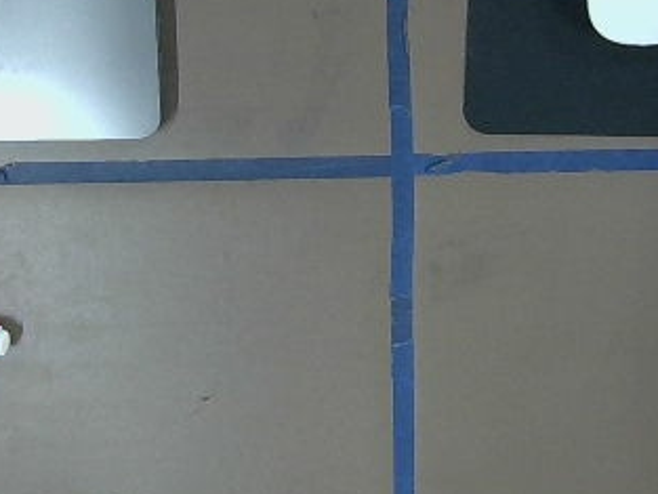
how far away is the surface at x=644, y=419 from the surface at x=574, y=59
around 17.5 cm
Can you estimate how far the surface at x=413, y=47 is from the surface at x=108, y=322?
around 19.1 cm
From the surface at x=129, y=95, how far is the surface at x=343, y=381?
around 16.6 cm
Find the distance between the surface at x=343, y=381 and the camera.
around 46.9 cm
